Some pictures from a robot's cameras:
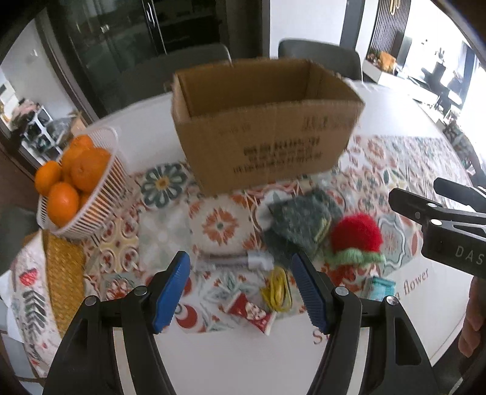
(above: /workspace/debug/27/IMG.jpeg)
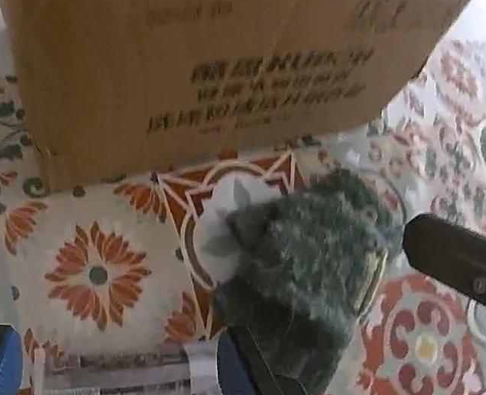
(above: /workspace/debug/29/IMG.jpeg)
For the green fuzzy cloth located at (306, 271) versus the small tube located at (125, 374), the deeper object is the green fuzzy cloth.
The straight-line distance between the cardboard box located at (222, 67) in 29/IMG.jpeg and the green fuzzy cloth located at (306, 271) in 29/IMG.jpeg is 10.9 centimetres.
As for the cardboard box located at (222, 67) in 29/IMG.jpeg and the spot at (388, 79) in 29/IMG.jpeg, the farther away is the spot at (388, 79) in 29/IMG.jpeg.
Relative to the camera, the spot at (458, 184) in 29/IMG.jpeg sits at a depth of 34.9 centimetres.
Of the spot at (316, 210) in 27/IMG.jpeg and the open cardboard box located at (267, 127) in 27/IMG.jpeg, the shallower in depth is the open cardboard box located at (267, 127) in 27/IMG.jpeg.
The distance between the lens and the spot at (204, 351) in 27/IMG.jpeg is 19.9 centimetres.
